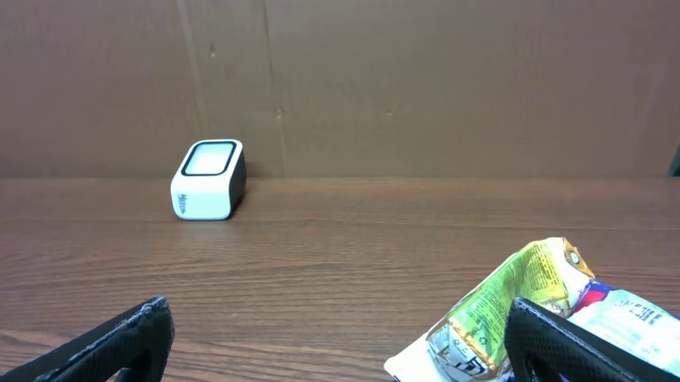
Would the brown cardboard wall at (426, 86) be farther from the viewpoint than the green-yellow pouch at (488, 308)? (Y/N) Y.
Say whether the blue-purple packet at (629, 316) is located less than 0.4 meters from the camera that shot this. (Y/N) Y.
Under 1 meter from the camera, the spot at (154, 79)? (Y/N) Y.
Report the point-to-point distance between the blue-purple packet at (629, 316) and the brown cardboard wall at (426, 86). 0.422 meters.
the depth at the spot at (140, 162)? 0.689 meters.
